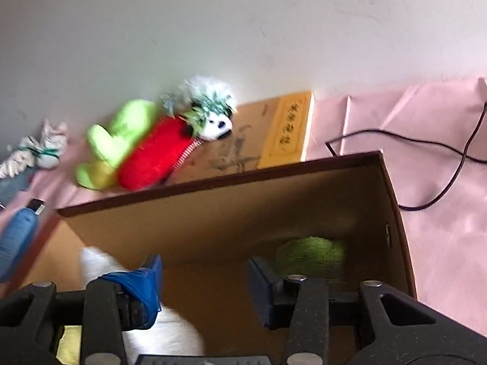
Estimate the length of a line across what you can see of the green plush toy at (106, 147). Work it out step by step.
Real span ≈ 18.7 cm
Endpoints: (81, 185), (140, 99)
Span in pixels = √((140 - 81)² + (185 - 99)²) = 104 px
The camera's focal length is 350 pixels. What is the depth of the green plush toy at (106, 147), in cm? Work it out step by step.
Depth = focal length · real span / span in pixels = 350 · 18.7 / 104 = 62.9 cm
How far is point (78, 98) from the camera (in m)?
0.694
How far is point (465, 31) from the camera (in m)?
0.362
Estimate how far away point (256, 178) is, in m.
0.267
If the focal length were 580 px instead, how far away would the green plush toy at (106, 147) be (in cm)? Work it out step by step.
Depth = focal length · real span / span in pixels = 580 · 18.7 / 104 = 104.3 cm
